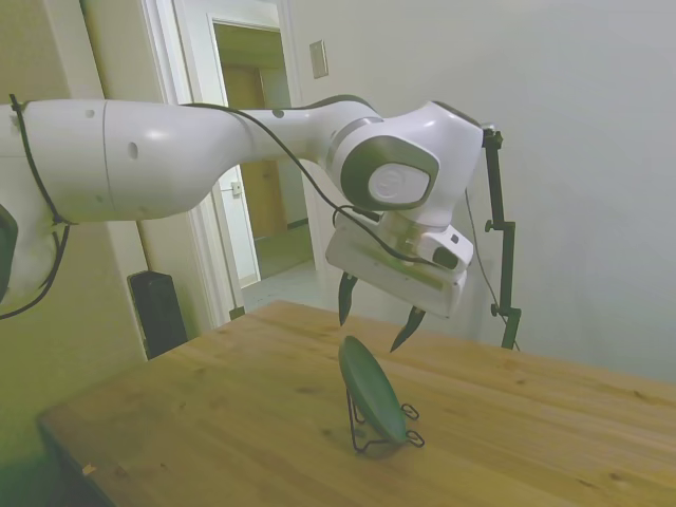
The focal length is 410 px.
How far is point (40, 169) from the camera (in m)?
0.326
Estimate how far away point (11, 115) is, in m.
0.326
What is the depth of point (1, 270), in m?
0.303
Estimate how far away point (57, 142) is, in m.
0.327
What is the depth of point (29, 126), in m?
0.324
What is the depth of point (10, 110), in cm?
33.0
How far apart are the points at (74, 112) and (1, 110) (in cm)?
5.3
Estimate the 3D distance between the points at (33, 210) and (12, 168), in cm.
3.5
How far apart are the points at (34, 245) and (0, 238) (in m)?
0.056
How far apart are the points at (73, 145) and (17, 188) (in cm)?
5.4
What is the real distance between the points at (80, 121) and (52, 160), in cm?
3.8
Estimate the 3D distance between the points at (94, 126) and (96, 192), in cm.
5.4
